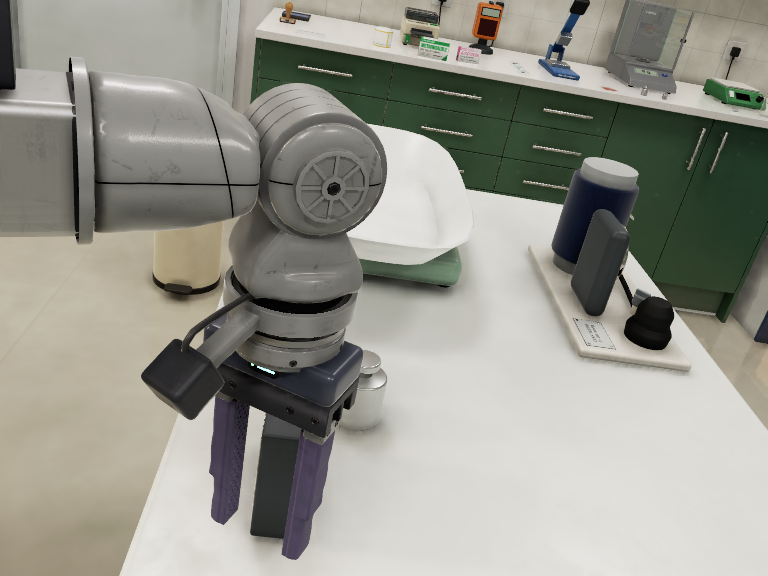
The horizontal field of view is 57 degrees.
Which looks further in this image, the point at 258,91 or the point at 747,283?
the point at 747,283

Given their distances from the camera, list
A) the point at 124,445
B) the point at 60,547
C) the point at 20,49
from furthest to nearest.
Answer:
the point at 20,49, the point at 124,445, the point at 60,547

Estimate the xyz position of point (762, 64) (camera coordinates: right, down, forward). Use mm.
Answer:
(1731, -1022, 3254)

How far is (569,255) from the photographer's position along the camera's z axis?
1.137 metres

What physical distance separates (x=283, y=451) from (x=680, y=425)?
1.736ft

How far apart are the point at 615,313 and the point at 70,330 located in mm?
1840

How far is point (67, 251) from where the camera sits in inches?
108.02

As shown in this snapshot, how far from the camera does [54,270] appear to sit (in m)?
2.604

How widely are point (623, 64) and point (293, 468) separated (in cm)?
280.7

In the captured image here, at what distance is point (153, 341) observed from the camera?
91.53 inches

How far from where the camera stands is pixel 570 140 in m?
2.805

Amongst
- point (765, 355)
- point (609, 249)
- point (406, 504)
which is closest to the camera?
point (406, 504)

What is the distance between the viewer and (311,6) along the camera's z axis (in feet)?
10.131

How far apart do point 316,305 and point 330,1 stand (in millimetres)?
3007

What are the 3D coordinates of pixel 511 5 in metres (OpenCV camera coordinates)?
(0.557, -1.233, 3.107)

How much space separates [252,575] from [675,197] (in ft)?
9.086

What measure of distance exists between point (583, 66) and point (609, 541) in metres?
2.859

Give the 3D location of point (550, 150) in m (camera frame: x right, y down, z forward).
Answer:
(0.650, -0.537, 2.778)

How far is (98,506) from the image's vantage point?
1.698m

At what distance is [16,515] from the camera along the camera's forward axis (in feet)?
5.360

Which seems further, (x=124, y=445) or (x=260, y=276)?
(x=124, y=445)

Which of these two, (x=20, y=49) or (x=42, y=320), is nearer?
(x=42, y=320)

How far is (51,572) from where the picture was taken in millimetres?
1522
